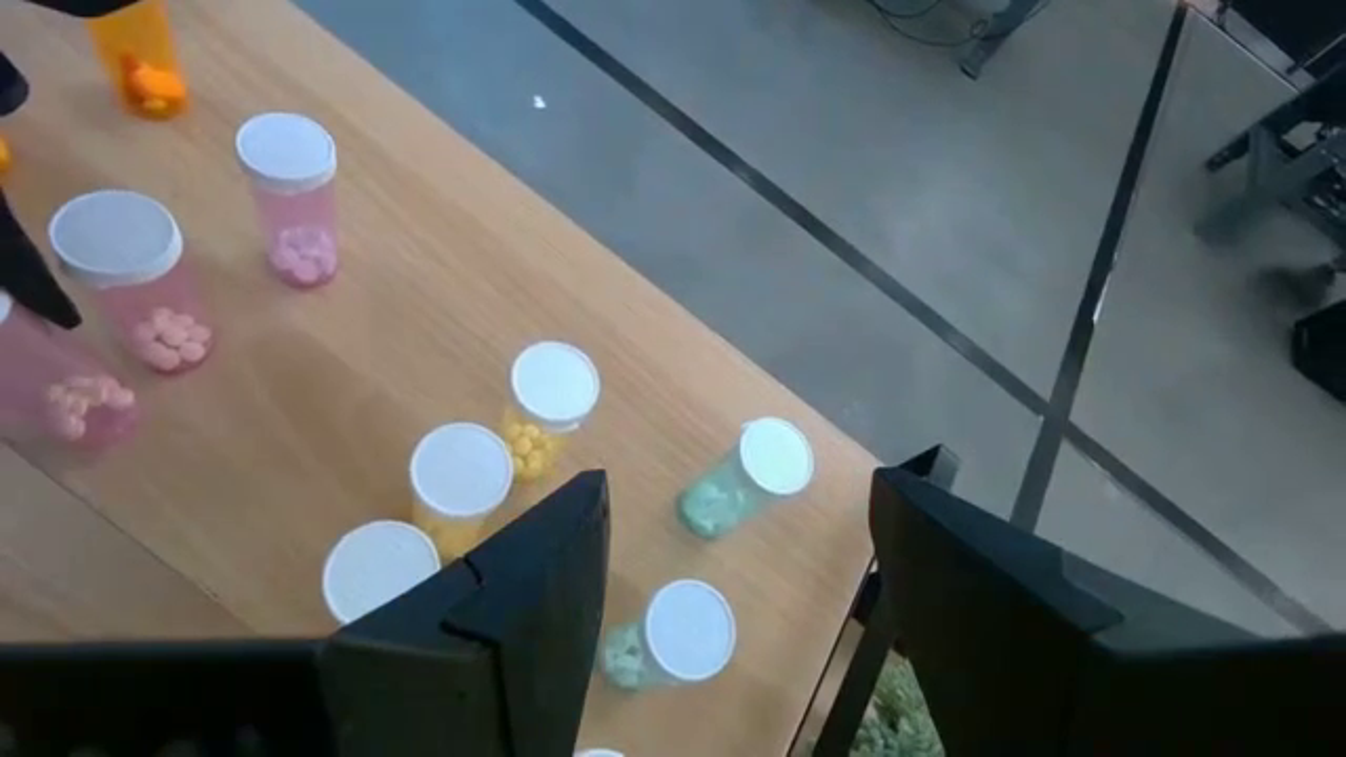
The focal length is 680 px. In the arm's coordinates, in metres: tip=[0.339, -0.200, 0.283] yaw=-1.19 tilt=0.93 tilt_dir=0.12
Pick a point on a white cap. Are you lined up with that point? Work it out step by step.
White cap: pixel (114, 232)
Spot straight below the gripper: (576, 641)
Error right in the picture ≈ -0.141 m
Error up in the picture ≈ 0.082 m
Picture right, in the arm's axes = (cos(yaw), sin(yaw)) = (cos(-1.19), sin(-1.19)) = (0.372, -0.928)
Picture up, in the arm's axes = (-sin(yaw), cos(yaw)) = (0.928, 0.372)
Move = error right * picture right + error up * picture up = -0.141 * (0.372, -0.928) + 0.082 * (0.928, 0.372) = (0.024, 0.161) m
Target = tip + move = (0.339, -0.200) + (0.024, 0.161) = (0.363, -0.039) m
Length of the move = sqrt(0.024^2 + 0.161^2) = 0.163 m
Lined up (within 0.02 m)? 0.163 >= 0.02, so no
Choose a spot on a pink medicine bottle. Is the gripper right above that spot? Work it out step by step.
Pink medicine bottle: pixel (282, 144)
Spot straight below the gripper: (576, 641)
Error right in the picture ≈ -0.114 m
Error up in the picture ≈ 0.125 m
Picture right, in the arm's axes = (cos(yaw), sin(yaw)) = (cos(-1.19), sin(-1.19)) = (0.372, -0.928)
Picture up, in the arm's axes = (-sin(yaw), cos(yaw)) = (0.928, 0.372)
Move = error right * picture right + error up * picture up = -0.114 * (0.372, -0.928) + 0.125 * (0.928, 0.372) = (0.074, 0.152) m
Target = tip + move = (0.339, -0.200) + (0.074, 0.152) = (0.413, -0.048) m
Length of the move = sqrt(0.074^2 + 0.152^2) = 0.169 m
Lined up (within 0.02 m)? 0.169 >= 0.02, so no
